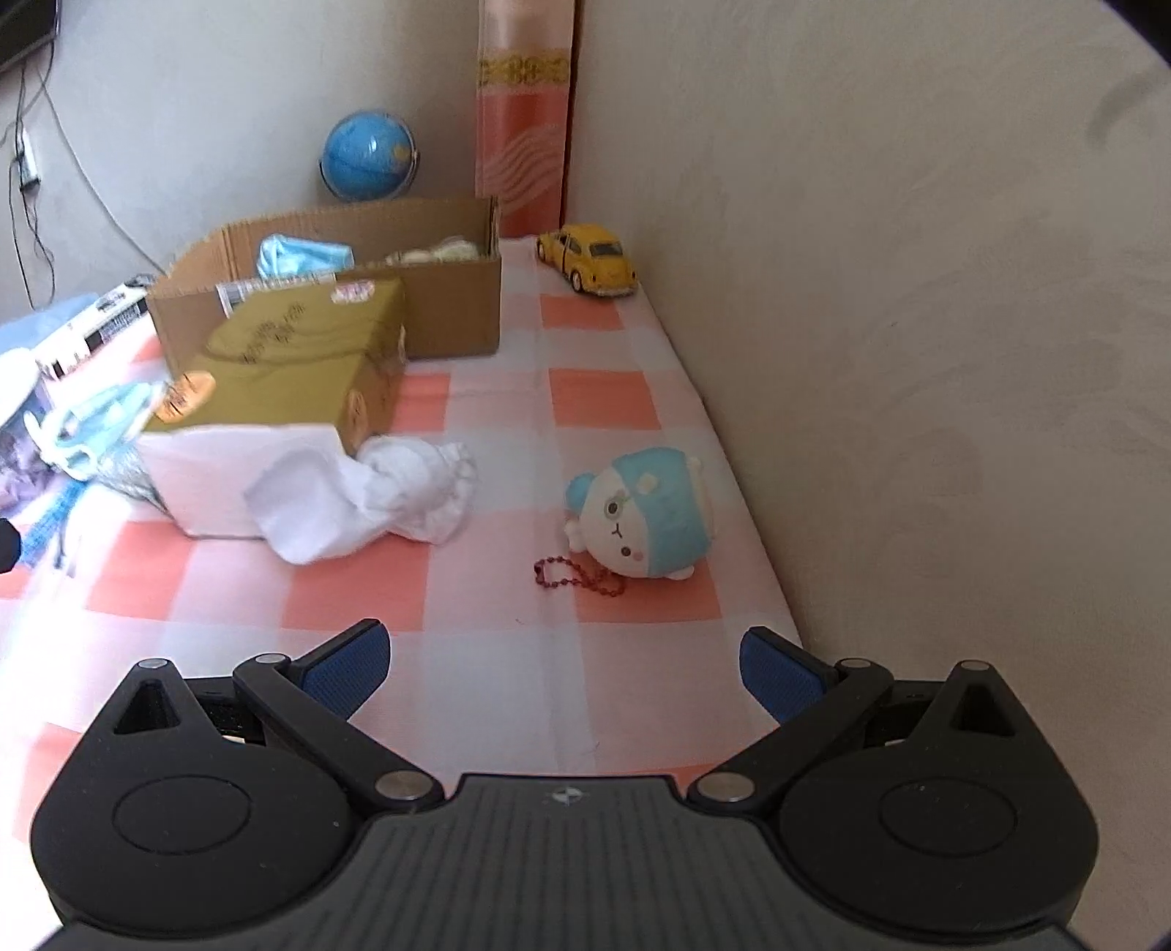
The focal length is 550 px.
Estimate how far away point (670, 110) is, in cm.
31.4
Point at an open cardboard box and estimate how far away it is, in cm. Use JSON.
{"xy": [454, 315], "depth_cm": 29.4}
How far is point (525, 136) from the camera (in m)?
0.721
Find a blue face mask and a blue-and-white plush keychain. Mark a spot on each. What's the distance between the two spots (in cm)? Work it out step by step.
Blue face mask: pixel (304, 257), depth ≈ 33.2 cm
Blue-and-white plush keychain: pixel (645, 520), depth ≈ 17.9 cm
Difference across the image ≈ 28.4 cm
Depth difference = 33.2 − 17.9 = 15.3 cm
Distance = √(difference across the image² + depth difference²) = √(28.4² + 15.3²) = 32.3 cm
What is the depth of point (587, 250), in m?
0.381
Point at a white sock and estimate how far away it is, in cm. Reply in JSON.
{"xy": [374, 498], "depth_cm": 17.0}
